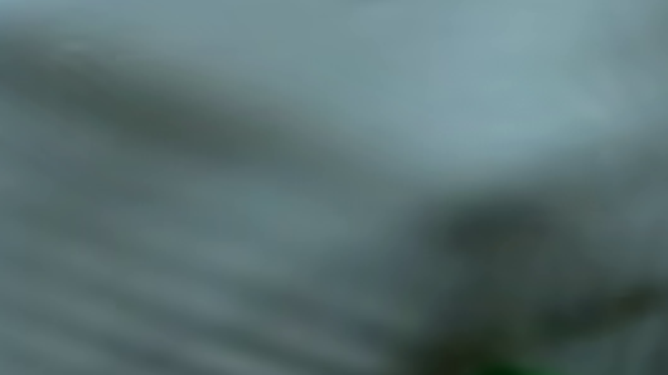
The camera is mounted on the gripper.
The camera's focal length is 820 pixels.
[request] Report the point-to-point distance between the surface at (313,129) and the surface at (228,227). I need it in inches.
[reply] about 1.4 inches
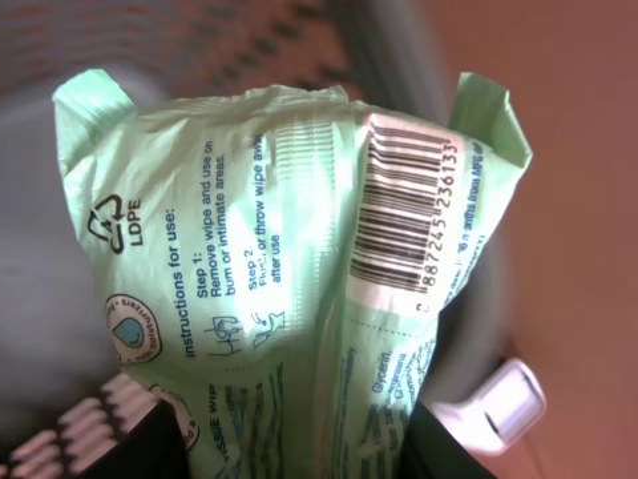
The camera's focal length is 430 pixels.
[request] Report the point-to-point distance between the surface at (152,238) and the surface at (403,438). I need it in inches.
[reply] about 1.9 inches
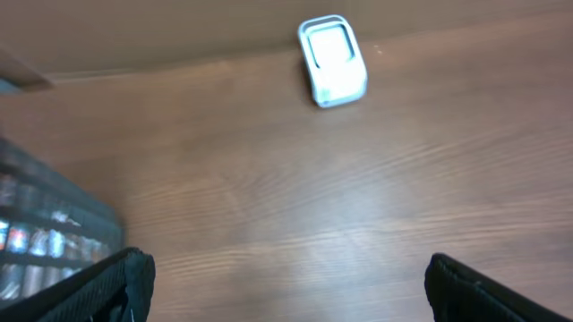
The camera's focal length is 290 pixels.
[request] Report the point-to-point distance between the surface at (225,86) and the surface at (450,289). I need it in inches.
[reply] about 21.5 inches
